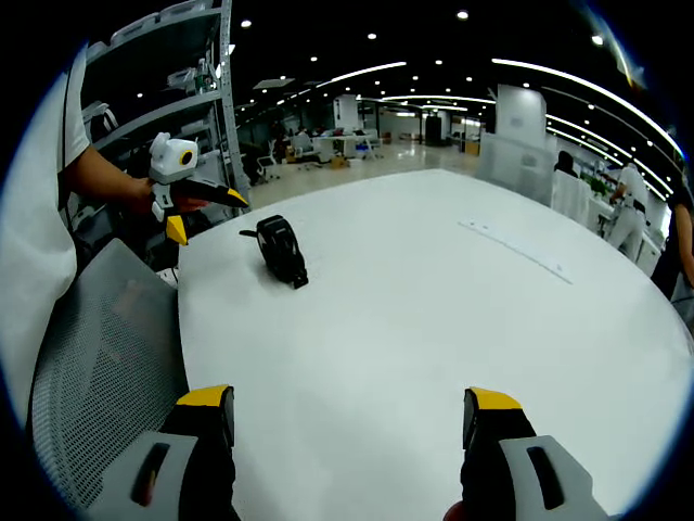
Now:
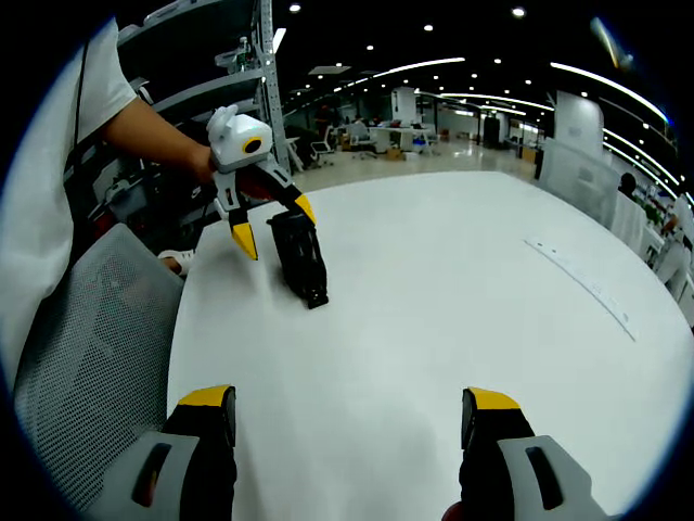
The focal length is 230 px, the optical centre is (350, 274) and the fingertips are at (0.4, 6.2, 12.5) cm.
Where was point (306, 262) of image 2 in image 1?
[288, 256]
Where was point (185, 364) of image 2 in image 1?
[199, 363]
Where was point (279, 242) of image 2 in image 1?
[263, 246]
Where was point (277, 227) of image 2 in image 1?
[262, 232]
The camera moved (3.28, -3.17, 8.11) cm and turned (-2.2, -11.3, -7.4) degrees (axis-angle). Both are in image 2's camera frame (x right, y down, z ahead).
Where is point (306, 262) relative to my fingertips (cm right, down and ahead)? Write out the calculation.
Same point in image 1: (288, 256)
Lens distortion: small
Corrected for the turn = (288, 256) rotated by (2.2, 11.3, 7.4) degrees = (338, 243)
Disparity in x = 338 - 306 = 32 px
Pixels from centre = 338 - 350 = -12 px
Depth = (focal length · move right - pixels from centre · move ahead) / disparity = (230 · 3.28 - (-12) · 8.11) / 32 = (754.4 - (-97.32)) / 32 = 851.72 / 32 = 26.6 cm
Right of the camera = (x - centre x) · depth / focal length = (306 - 350) · 26.6 / 230 = -5.1 cm
Down from the camera = (y - centre y) · depth / focal length = (262 - 274) · 26.6 / 230 = -1.4 cm
From the fingertips = (right, down, depth) - fingertips = (-5.1, -1.4, 26.6) - (0.4, 6.2, 12.5) = (-5.5, -7.6, 14.1) cm
Between the fingers? no
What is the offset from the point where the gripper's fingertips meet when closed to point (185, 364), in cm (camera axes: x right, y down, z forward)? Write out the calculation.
Same point in image 1: (199, 363)
Lens distortion: too large to triangulate
Estimated depth ≈ 20.0 cm
Right of the camera ≈ -18.9 cm
Down from the camera ≈ 10.3 cm
From the fingertips = (right, down, depth) - fingertips = (-18.9, 10.3, 20.0) - (0.4, 6.2, 12.5) = (-19.3, 4.1, 7.5) cm
Between the fingers? no
